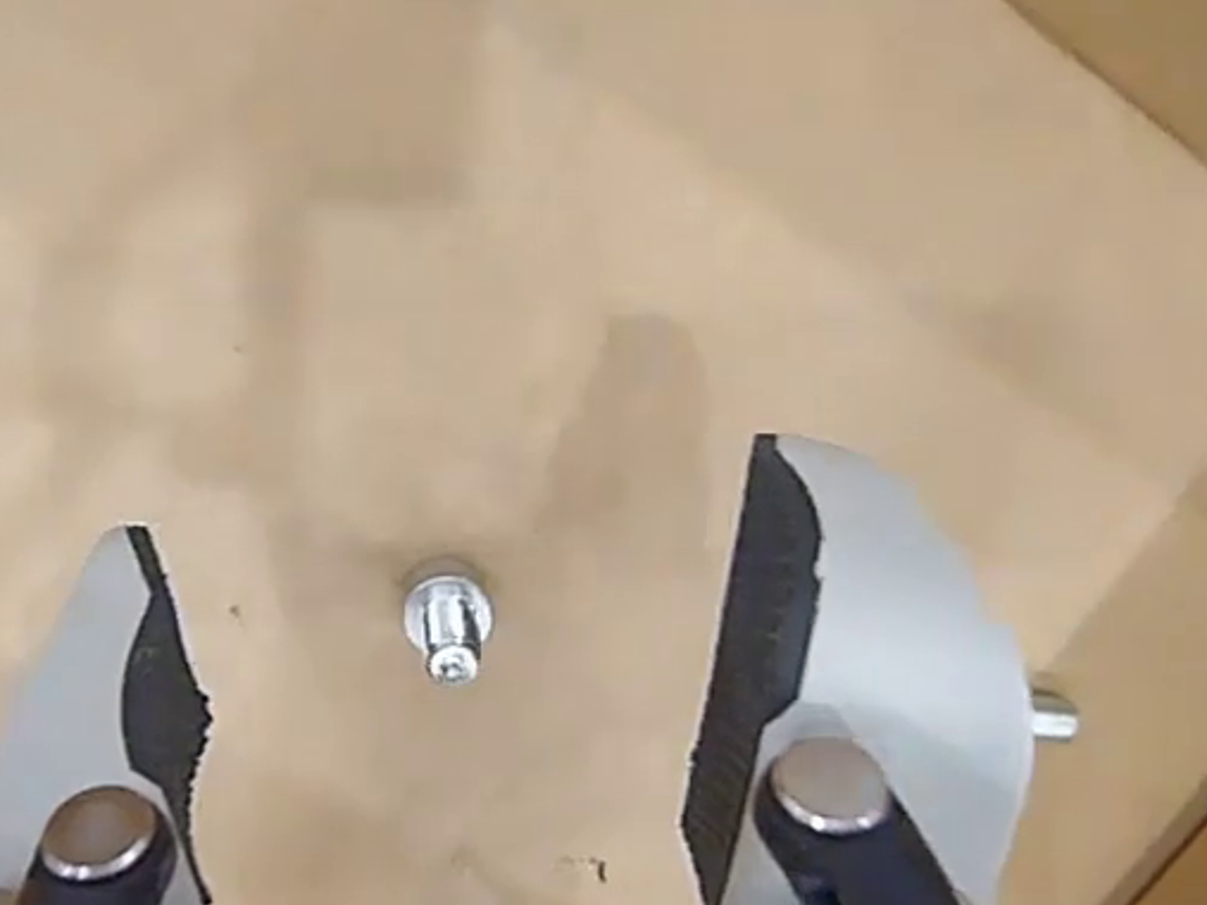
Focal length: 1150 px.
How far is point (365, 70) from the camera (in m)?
0.137
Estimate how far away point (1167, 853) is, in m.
0.188
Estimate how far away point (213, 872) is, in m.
0.176
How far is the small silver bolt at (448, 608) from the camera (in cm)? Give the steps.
Real span ≈ 1.7 cm
Edge pixels: (448, 565), (448, 687)
Span in the image = 687 - 565 = 122 px
Depth = focal length · real span / span in the image = 1150 · 1.7 / 122 = 16.0 cm
